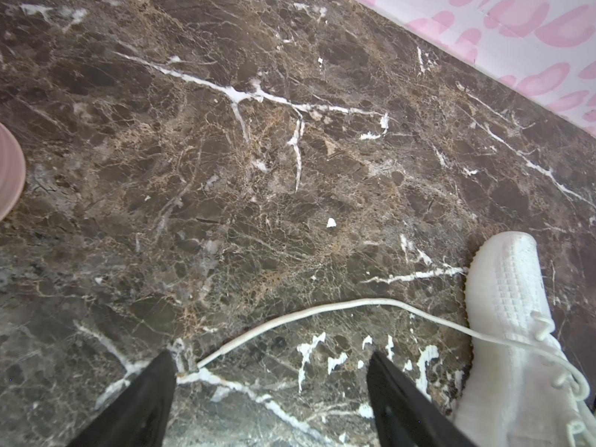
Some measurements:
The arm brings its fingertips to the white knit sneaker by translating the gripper 20 centimeters to the right, 13 centimeters down and 5 centimeters forward.
